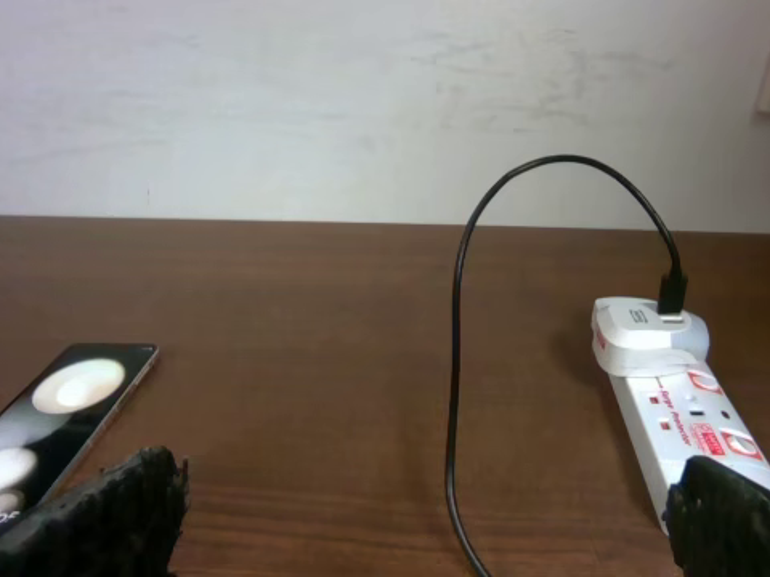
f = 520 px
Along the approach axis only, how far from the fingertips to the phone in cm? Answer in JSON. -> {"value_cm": 15.6}
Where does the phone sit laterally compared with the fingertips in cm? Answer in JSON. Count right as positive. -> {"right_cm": -24.7}
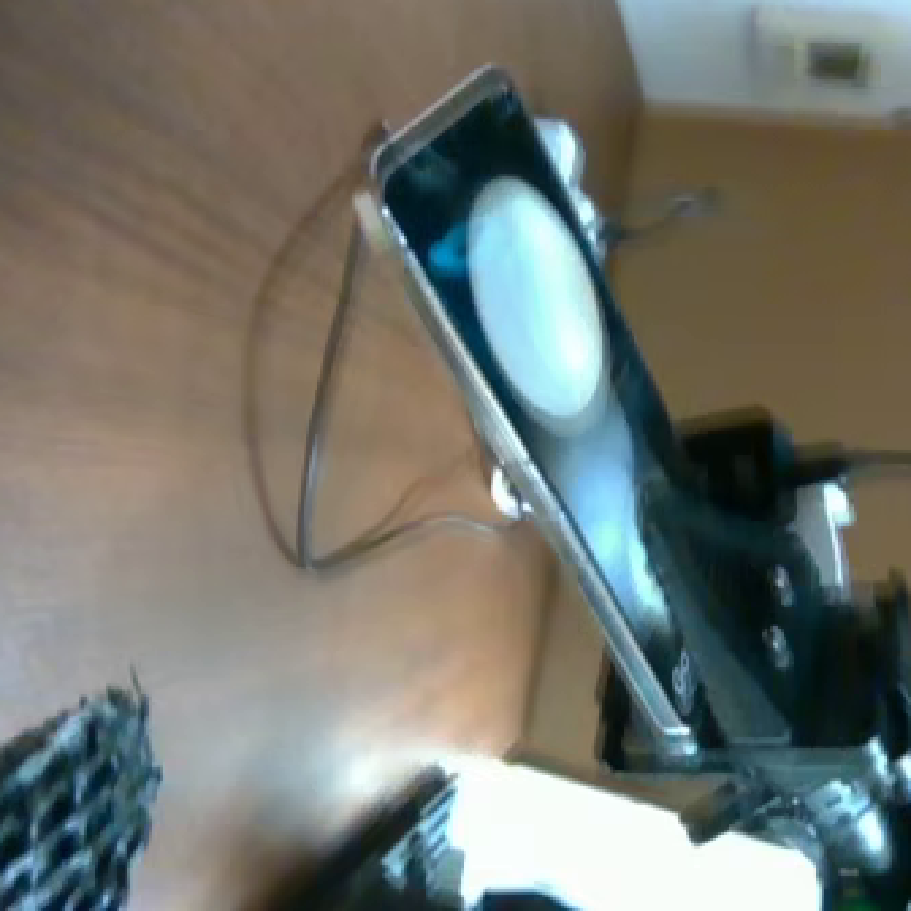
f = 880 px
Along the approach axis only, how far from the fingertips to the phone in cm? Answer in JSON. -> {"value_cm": 12.4}
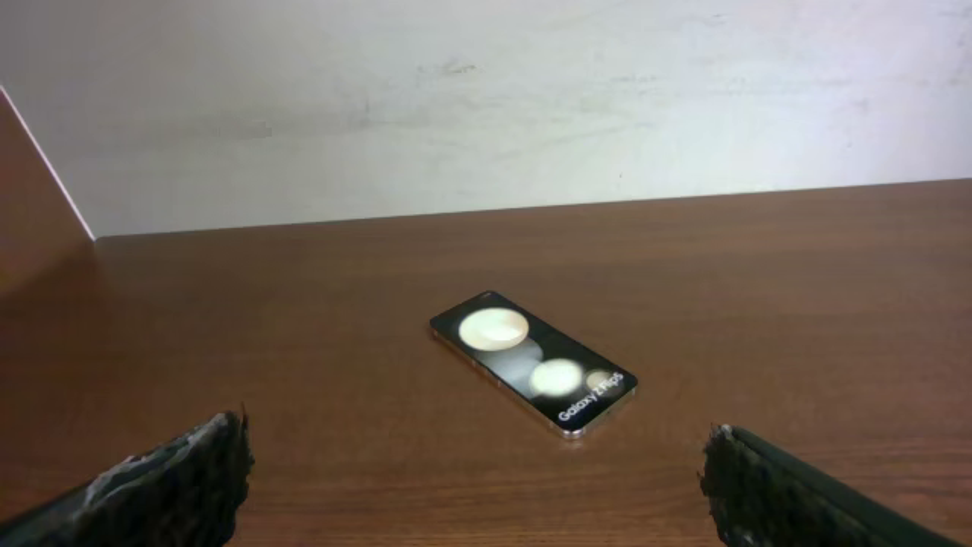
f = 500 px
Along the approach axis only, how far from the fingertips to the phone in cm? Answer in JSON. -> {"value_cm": 21.0}
